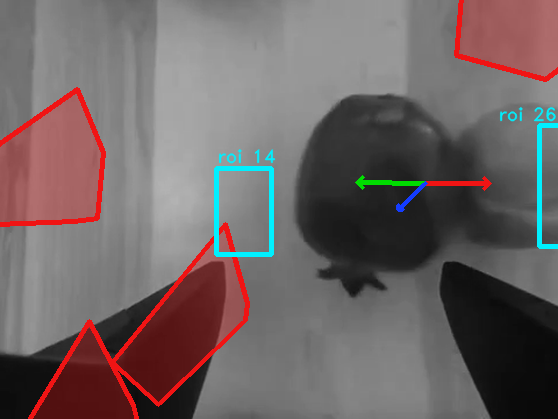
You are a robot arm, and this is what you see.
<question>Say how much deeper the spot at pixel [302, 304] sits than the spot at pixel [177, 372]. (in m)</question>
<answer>0.055 m</answer>
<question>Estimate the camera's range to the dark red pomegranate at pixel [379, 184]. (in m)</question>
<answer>0.088 m</answer>
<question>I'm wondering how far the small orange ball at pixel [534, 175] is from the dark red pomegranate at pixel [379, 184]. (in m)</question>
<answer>0.040 m</answer>
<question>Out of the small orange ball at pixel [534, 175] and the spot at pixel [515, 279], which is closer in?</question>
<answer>The small orange ball at pixel [534, 175]</answer>
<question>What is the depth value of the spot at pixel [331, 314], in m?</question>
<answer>0.130 m</answer>
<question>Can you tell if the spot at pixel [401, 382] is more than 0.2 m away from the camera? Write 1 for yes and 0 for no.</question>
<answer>0</answer>
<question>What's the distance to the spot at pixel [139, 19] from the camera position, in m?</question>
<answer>0.141 m</answer>
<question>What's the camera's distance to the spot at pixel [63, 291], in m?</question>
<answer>0.136 m</answer>
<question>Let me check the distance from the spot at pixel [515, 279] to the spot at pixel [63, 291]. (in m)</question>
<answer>0.159 m</answer>
